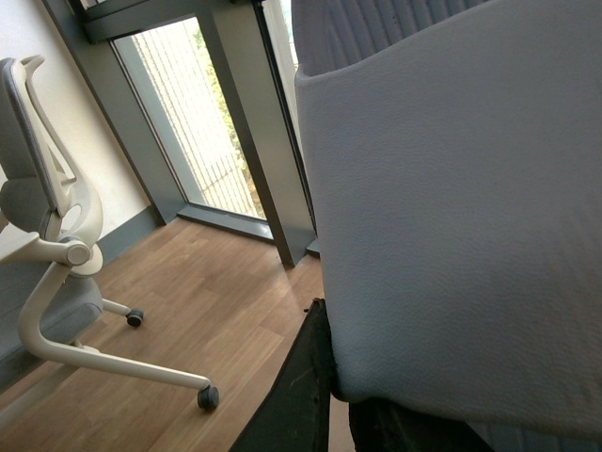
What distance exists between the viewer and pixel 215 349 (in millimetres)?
1004

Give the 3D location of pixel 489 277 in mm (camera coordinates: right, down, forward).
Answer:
(32, 8, 64)

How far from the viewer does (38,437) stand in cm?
91.4

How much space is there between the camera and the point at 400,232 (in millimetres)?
71

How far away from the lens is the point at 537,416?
6.2 cm

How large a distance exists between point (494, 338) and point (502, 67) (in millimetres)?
47

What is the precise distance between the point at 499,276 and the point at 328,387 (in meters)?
0.036

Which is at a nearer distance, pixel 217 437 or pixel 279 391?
pixel 279 391

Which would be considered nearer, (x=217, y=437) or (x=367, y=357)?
(x=367, y=357)

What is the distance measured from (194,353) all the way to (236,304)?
192mm

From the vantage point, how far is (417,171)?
0.070 meters

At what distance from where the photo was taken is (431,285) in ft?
0.221

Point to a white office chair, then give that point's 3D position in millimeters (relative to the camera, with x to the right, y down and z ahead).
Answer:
[48, 255], at (-408, 40, 603)

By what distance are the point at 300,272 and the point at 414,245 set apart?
113.3 cm

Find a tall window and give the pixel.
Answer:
[202, 123]

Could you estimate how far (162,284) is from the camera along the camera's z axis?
1329 millimetres

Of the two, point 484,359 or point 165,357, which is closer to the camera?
point 484,359

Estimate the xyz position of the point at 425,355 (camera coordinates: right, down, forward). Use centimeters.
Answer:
(2.3, 2.3, 6.8)

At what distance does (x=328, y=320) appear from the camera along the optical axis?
81mm
